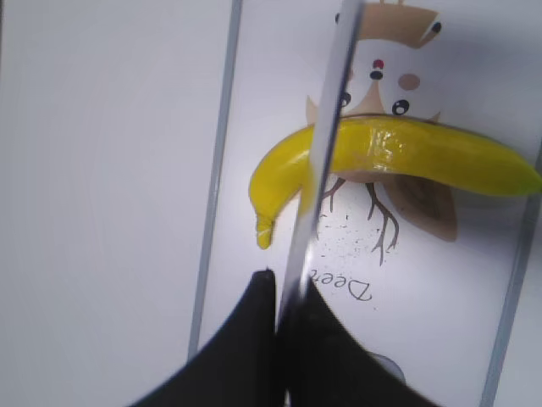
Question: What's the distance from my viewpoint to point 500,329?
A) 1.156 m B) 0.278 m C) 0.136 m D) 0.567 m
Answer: B

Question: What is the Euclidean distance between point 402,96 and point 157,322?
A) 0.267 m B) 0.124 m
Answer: A

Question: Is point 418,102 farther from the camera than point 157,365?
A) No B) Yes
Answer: A

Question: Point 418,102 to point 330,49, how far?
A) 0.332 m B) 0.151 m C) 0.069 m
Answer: C

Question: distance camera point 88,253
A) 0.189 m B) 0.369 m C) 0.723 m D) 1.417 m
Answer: B

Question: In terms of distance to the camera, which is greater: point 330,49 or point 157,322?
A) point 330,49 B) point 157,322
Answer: B

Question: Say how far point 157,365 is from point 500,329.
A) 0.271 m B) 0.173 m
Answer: A

